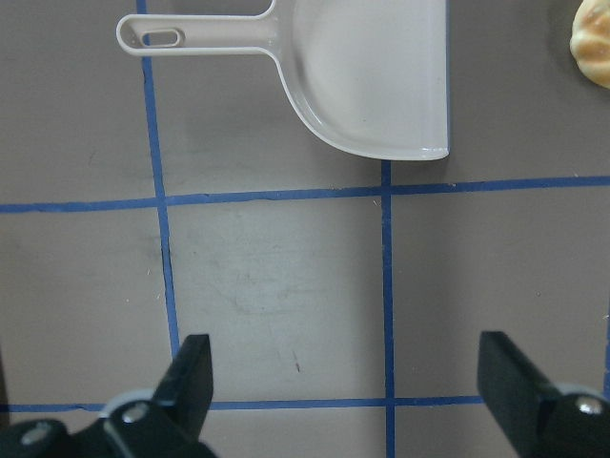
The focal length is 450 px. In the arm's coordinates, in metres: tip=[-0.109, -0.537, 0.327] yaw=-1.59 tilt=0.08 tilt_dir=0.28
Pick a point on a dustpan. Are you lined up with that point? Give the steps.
Dustpan: pixel (372, 77)
Going straight down, the gripper lands at: (337, 225)
Gap right in the image ≈ 0.035 m
Gap up in the image ≈ 0.147 m
Image right, in the arm's axes = (cos(yaw), sin(yaw)) = (cos(-1.59), sin(-1.59)) = (-0.019, -1.000)
Image up, in the arm's axes = (-sin(yaw), cos(yaw)) = (1.000, -0.019)
Move = gap right · image right + gap up · image up = 0.035 · (-0.019, -1.000) + 0.147 · (1.000, -0.019) = (0.146, -0.038) m
Goal = tip + move = (-0.109, -0.537) + (0.146, -0.038) = (0.037, -0.575) m
Distance to move = √(0.146² + (-0.038)²) = 0.151 m
Lined up (within 0.02 m)? 0.151 ≥ 0.02, so no
